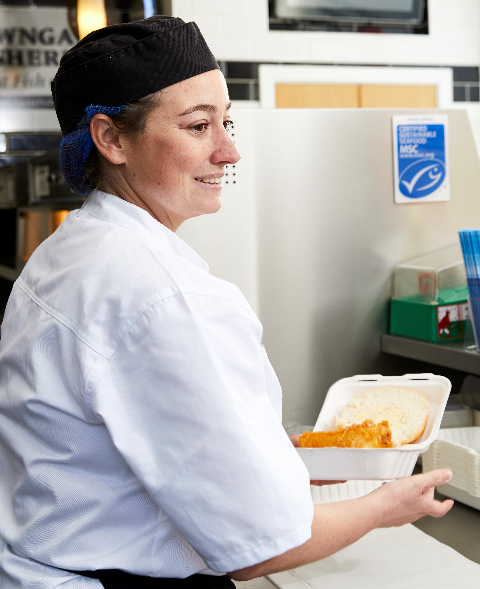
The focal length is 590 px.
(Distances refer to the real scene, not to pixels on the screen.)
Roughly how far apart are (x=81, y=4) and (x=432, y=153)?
1.61 meters

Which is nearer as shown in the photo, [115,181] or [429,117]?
[115,181]

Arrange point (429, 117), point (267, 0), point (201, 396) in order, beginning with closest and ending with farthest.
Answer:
point (201, 396) < point (429, 117) < point (267, 0)

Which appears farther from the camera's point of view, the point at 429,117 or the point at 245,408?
the point at 429,117

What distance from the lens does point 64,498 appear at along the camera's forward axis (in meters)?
0.62

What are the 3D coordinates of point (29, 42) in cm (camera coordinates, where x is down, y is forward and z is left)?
(-137, 323, 115)

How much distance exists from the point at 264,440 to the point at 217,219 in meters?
0.85

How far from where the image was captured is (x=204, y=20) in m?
2.96

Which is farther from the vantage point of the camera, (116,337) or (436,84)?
(436,84)

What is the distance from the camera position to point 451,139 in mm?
1495

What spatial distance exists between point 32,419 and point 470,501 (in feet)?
2.68

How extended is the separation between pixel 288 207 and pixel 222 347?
0.87 m

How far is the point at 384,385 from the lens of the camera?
1092 millimetres

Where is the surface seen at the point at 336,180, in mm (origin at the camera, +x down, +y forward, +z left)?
(-276, 1437, -233)

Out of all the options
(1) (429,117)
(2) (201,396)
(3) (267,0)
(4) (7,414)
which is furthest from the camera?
(3) (267,0)

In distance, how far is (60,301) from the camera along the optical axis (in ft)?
2.07

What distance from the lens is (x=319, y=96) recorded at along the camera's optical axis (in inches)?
128

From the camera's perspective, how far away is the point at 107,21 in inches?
127

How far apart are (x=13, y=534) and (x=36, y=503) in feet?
0.18

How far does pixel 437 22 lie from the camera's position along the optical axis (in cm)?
331

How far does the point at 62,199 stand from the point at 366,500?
1.66 metres

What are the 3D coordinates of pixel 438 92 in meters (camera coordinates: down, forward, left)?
(-1.15, 3.37, -1.12)

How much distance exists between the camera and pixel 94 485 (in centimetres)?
63
